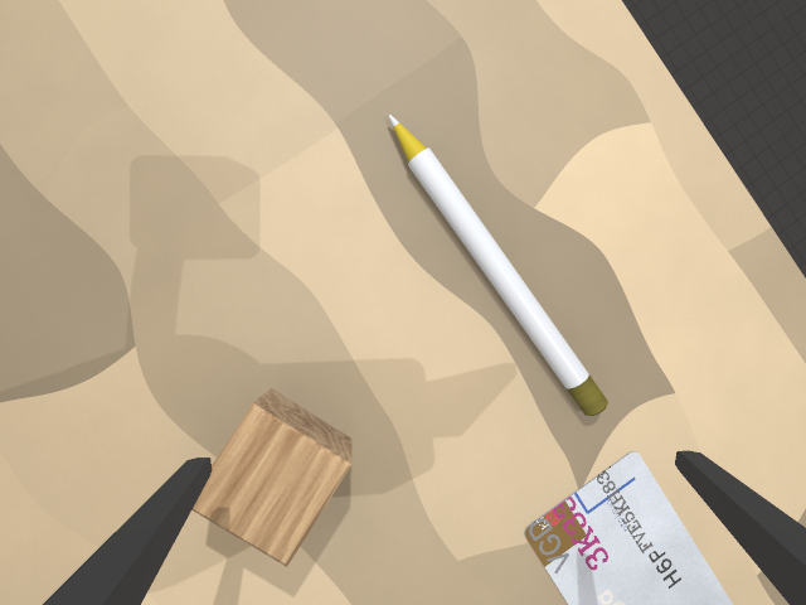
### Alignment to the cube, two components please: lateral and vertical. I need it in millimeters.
Shift 46 mm left and 20 mm down.

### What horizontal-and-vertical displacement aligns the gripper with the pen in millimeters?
Slide 26 mm right and 28 mm up.

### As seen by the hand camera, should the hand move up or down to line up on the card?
It's down.

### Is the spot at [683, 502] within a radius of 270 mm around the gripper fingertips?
yes

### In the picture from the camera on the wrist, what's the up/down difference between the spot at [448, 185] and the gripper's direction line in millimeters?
Around 58 mm up, I think.

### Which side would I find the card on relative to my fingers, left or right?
I'm going with right.

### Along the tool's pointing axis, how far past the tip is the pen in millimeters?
72 mm ahead.

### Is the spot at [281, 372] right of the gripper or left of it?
Left, that's it.

